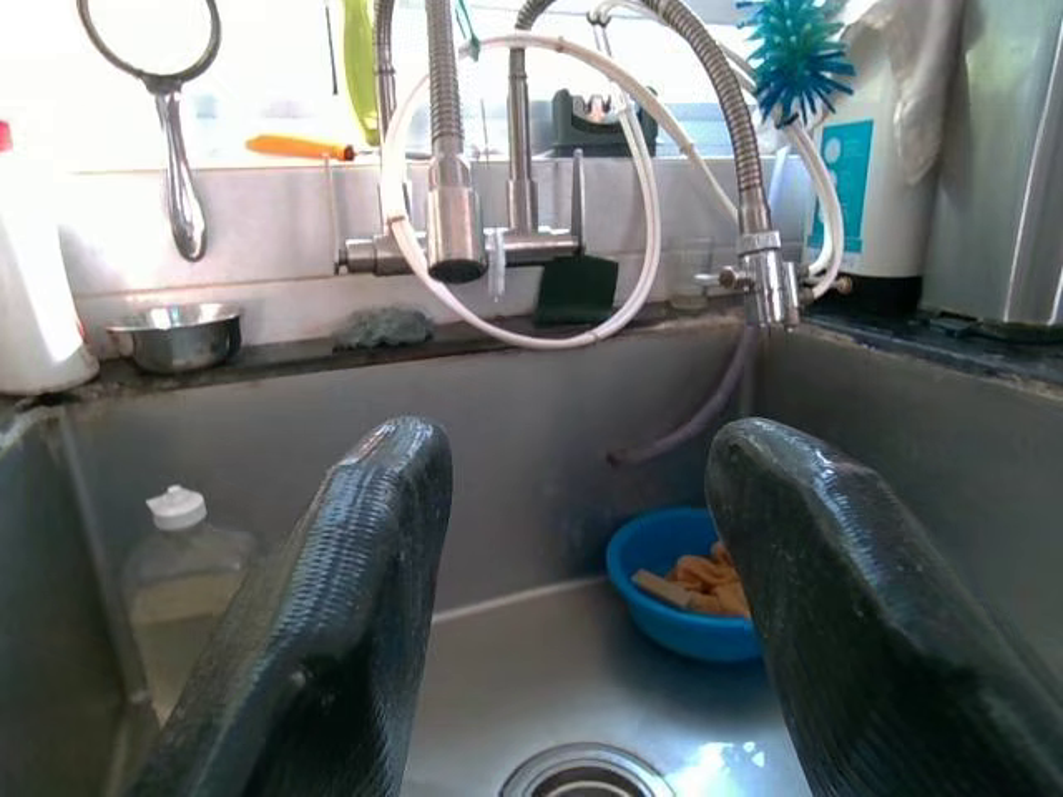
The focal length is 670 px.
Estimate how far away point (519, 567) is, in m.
0.56
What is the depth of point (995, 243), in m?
0.44
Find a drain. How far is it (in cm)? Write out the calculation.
Location: (570, 771)
Opposite edges: (515, 770), (653, 770)
Span in pixels = 653 - 515 = 138 px
Physical span ≈ 8.4 cm
Distance = focal length × physical span / span in pixels = 670 × 8.4 / 138 = 40.8 cm
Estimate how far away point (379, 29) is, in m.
0.44
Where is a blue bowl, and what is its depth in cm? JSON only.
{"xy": [666, 535], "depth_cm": 56.8}
